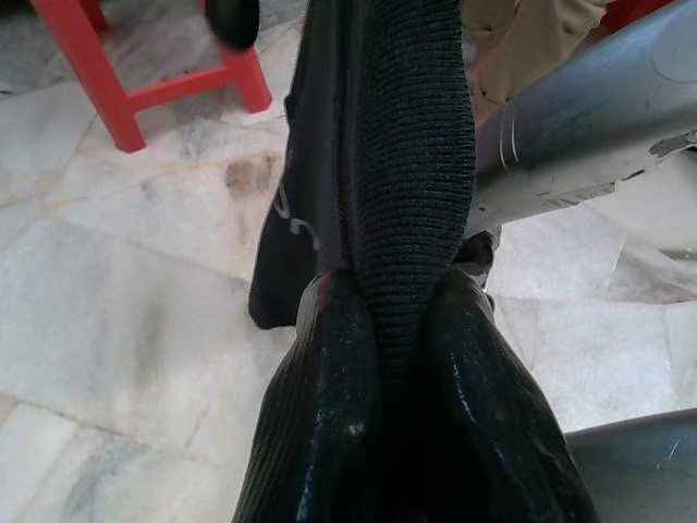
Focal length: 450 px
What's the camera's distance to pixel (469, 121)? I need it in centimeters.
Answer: 7.6 centimeters
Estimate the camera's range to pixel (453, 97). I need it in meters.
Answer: 0.075 meters
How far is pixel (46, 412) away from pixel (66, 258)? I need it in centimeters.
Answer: 28.1 centimeters
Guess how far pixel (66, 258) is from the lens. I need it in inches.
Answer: 33.4 inches
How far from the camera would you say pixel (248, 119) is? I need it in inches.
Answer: 37.7 inches
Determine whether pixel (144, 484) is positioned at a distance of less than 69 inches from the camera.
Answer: Yes
